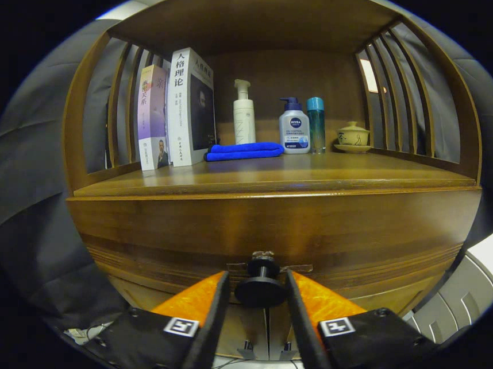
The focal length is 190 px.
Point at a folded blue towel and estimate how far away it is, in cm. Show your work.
Position in the image: (244, 151)
Opposite edges: (206, 153), (284, 148)
Apparent span = √((284 - 206)² + (153 - 148)²) = 78 px
True span ≈ 13.3 cm
Distance from the camera = focal length × true span / apparent span = 190 × 13.3 / 78 = 32.4 cm
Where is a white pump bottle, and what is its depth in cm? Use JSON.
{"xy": [243, 115], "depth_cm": 33.8}
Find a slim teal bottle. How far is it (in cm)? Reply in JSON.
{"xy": [316, 125], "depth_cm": 34.7}
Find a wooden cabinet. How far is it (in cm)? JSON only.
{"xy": [268, 226], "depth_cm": 14.3}
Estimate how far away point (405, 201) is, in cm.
12.7
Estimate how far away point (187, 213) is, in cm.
14.5
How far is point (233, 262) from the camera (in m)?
0.158
